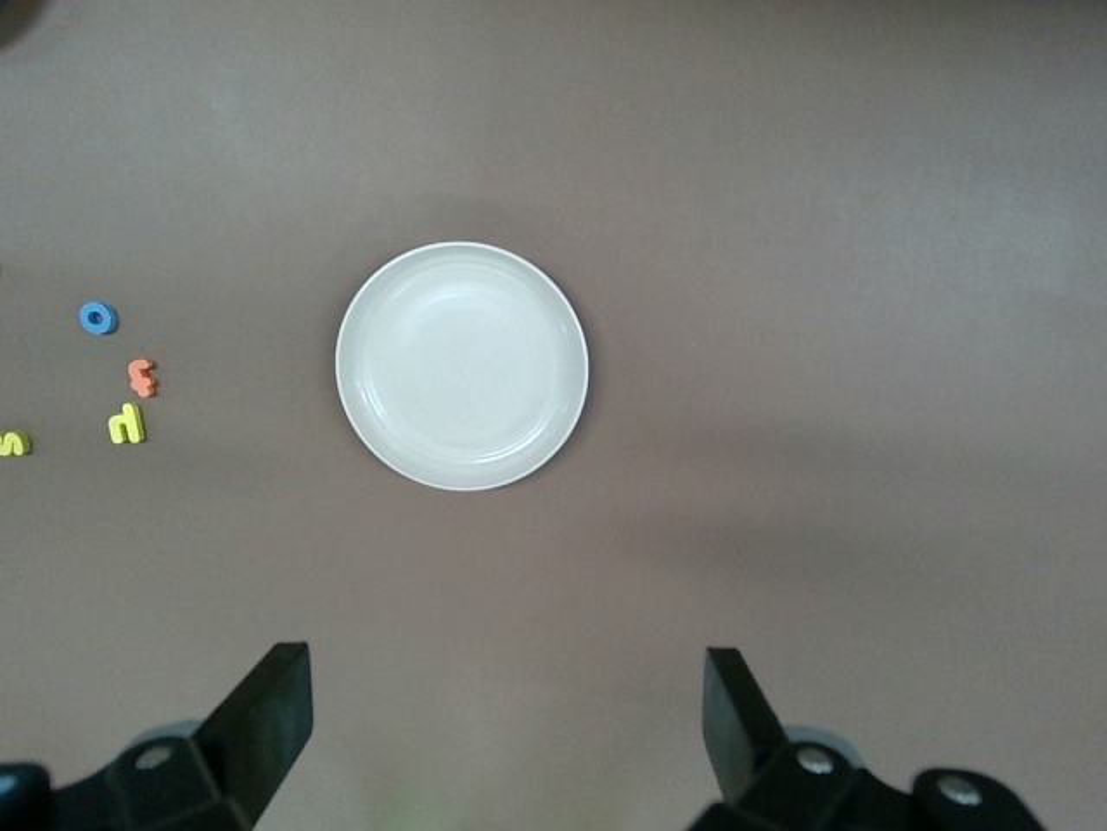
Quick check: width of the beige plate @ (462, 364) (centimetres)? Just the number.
20.1
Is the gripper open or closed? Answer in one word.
Open
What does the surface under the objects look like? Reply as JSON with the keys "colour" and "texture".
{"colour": "greyish brown", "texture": "smooth and plain"}
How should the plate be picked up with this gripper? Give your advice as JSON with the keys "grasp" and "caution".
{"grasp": "pinch the rim at one side, with one finger inside the plate and the other outside", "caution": "grip firmly but gently and keep it level, as it has a glossy surface that may be slippery and it could break if dropped"}
